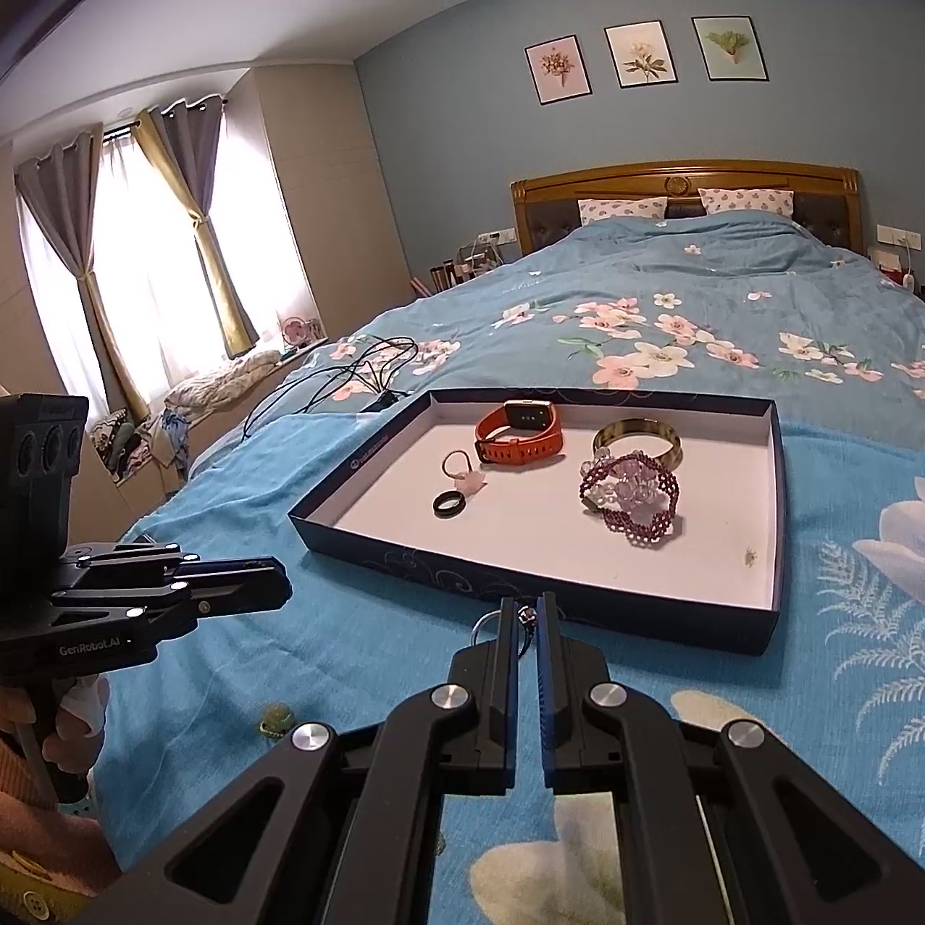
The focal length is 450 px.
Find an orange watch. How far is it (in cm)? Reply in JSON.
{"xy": [518, 413], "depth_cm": 35.4}
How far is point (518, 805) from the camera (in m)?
0.141
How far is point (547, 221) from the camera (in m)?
2.018
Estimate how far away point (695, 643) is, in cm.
17.8
